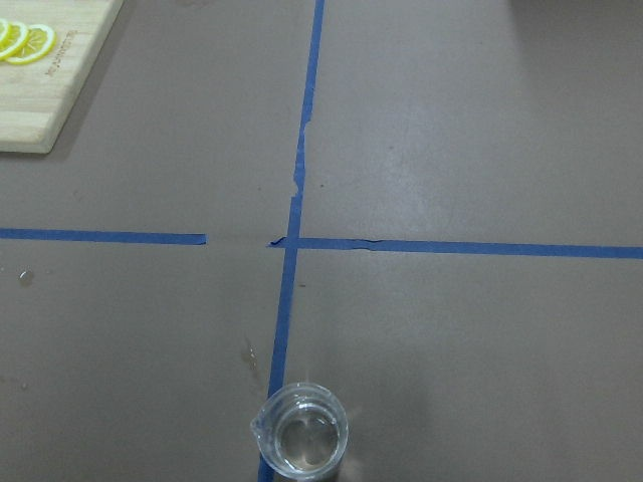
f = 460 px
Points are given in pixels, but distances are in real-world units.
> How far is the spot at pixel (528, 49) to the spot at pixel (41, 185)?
About 48.9 centimeters apart.
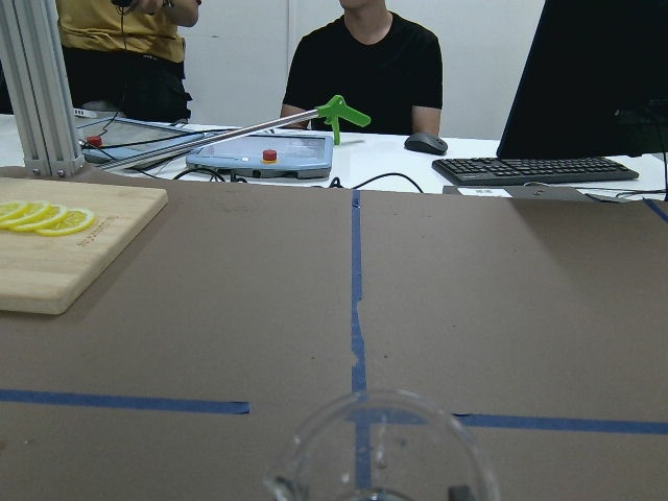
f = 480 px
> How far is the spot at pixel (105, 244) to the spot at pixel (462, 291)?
About 33.9 centimeters apart.
